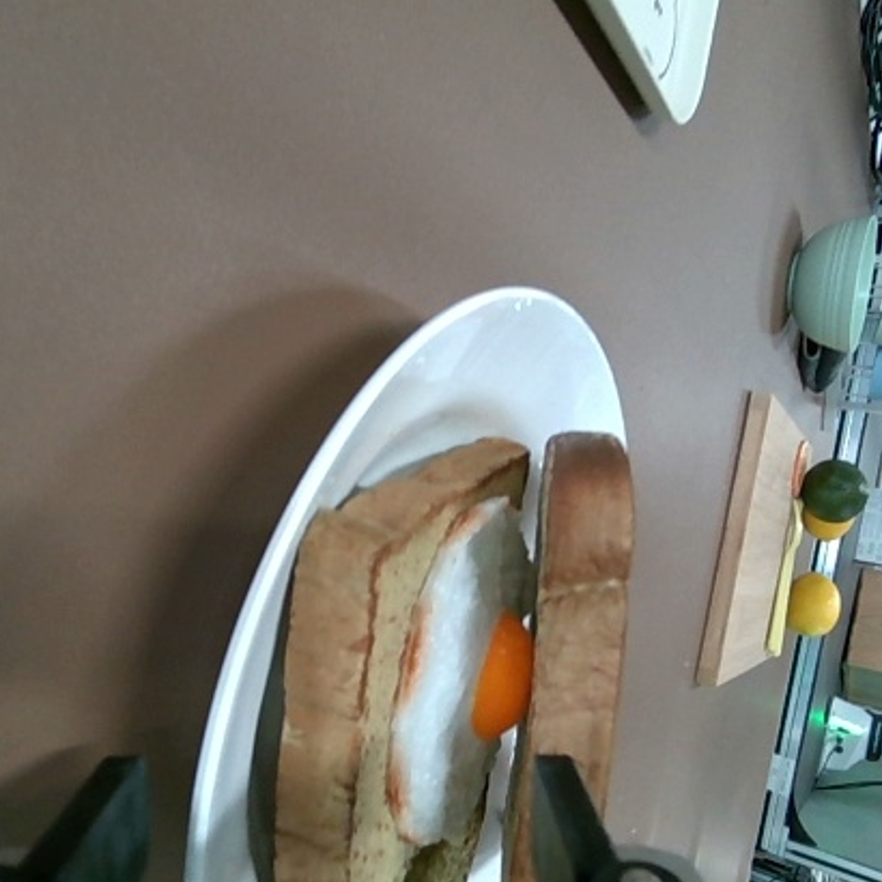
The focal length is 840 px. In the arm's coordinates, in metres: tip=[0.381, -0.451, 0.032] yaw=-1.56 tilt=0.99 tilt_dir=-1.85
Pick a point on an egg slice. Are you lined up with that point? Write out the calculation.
Egg slice: pixel (482, 571)
Going straight down, the gripper lands at: (317, 776)
Offset right in the picture ~ 0.062 m
Offset up in the picture ~ 0.021 m
Picture right, in the arm's axes = (cos(yaw), sin(yaw)) = (cos(-1.56), sin(-1.56)) = (0.011, -1.000)
Picture up, in the arm's axes = (-sin(yaw), cos(yaw)) = (1.000, 0.011)
Move = offset right * picture right + offset up * picture up = 0.062 * (0.011, -1.000) + 0.021 * (1.000, 0.011) = (0.022, -0.062) m
Goal = tip + move = (0.381, -0.451) + (0.022, -0.062) = (0.403, -0.513) m
Length of the move = sqrt(0.022**2 + (-0.062)**2) = 0.066 m
Lined up (within 0.02 m)? 0.066 >= 0.02, so no
